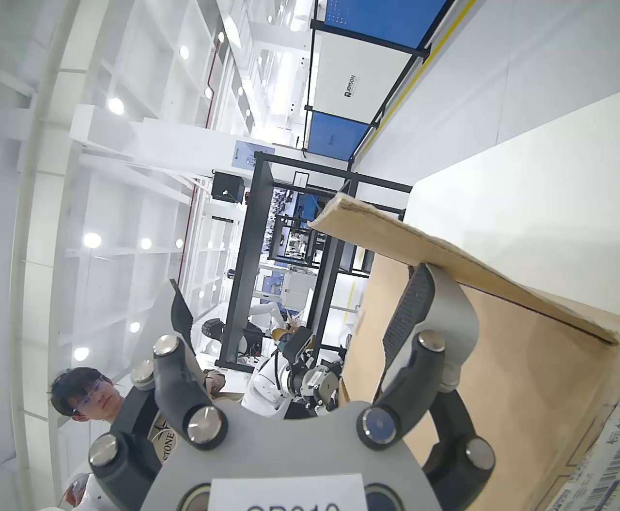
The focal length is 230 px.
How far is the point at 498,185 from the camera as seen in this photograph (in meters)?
0.355

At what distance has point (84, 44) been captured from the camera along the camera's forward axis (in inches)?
90.52

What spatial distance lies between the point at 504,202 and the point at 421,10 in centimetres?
266.1

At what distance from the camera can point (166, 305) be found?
9.3 cm

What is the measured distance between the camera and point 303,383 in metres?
0.440

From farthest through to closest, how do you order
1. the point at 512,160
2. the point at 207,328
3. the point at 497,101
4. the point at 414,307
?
the point at 207,328, the point at 497,101, the point at 512,160, the point at 414,307

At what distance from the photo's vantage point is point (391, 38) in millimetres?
2203

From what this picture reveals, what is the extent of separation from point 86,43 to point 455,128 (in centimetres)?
391.1

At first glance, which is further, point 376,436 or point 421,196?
point 421,196

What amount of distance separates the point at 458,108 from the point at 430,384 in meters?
2.105

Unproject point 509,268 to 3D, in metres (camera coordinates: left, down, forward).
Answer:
(-0.274, 0.023, 0.309)

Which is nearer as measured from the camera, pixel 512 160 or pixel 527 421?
pixel 527 421

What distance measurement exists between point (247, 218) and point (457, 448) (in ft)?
2.648

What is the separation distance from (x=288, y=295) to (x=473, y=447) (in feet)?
11.396

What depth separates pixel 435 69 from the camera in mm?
2043

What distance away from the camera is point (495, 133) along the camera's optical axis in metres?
1.201

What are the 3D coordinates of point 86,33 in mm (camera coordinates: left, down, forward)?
(2500, -2475, 2269)

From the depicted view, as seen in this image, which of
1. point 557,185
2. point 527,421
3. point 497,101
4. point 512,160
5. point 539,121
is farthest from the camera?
point 497,101

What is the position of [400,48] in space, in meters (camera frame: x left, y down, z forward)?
(-0.949, -2.082, 2.269)

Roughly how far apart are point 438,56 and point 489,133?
4.550 feet

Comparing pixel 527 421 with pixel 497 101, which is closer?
pixel 527 421

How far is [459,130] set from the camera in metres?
1.523

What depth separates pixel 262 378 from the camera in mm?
532
